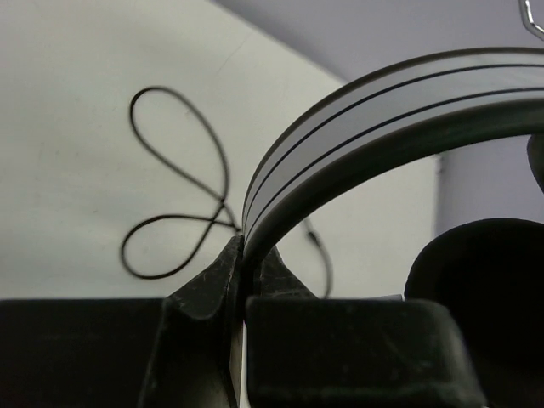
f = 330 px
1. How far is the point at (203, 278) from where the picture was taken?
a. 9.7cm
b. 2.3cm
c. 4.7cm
a.
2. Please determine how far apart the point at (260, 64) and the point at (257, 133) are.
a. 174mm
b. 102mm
b.
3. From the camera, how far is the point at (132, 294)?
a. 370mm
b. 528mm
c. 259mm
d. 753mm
a.
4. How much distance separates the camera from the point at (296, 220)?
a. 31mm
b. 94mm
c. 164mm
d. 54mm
b.
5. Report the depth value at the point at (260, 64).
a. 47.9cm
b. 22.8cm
a.
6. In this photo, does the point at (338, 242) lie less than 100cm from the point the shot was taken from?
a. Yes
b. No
a.
